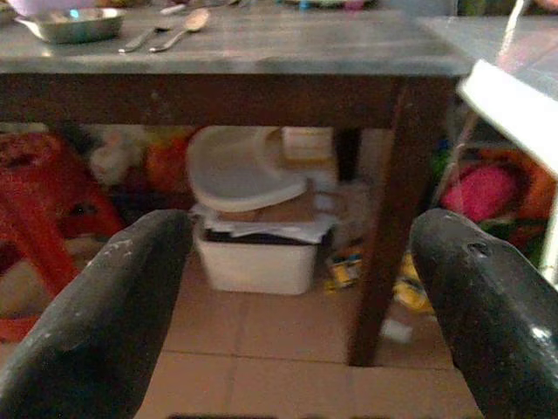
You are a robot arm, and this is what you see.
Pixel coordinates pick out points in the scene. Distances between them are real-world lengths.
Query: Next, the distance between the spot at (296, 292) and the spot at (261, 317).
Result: 5.2 inches
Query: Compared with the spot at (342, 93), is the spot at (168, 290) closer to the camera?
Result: yes
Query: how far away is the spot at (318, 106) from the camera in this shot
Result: 18.0 inches
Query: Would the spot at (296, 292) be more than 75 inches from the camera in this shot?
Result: no
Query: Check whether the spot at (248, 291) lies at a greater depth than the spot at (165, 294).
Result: yes
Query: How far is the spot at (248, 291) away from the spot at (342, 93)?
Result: 27.9 inches
